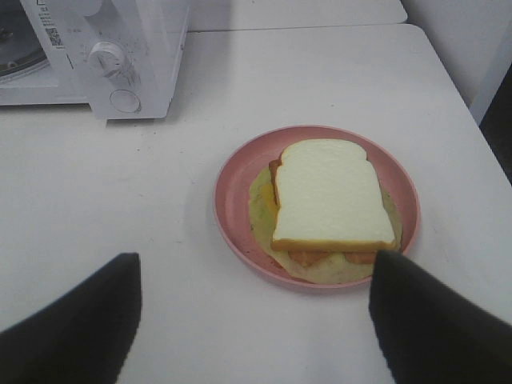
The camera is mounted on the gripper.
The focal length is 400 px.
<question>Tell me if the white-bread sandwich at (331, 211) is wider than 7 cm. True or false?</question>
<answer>true</answer>
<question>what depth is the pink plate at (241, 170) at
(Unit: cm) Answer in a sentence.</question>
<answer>Relative to the camera, the pink plate at (241, 170) sits at a depth of 46.5 cm.</answer>
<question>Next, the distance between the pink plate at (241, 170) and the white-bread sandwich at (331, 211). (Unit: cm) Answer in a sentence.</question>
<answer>The white-bread sandwich at (331, 211) lies at a distance from the pink plate at (241, 170) of about 13.2 cm.</answer>
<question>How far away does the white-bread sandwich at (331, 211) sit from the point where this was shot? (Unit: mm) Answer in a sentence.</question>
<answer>From the lens, the white-bread sandwich at (331, 211) is about 376 mm away.</answer>
